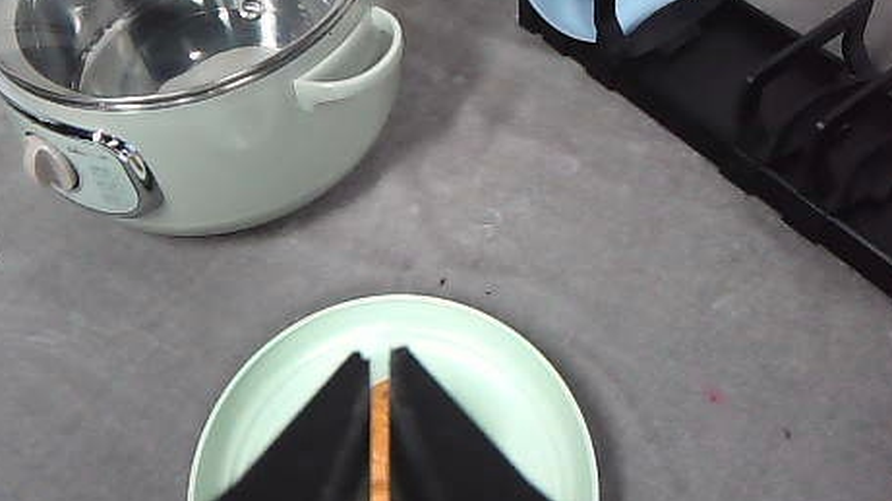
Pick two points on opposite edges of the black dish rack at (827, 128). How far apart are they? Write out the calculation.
Physical span ≈ 12.5 cm
Edges: (741, 189), (866, 24)
Apparent span = sqrt((866 - 741)^2 + (189 - 24)^2) = 207 px
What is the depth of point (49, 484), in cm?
47.3
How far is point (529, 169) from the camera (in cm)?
56.6
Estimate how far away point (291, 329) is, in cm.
48.2
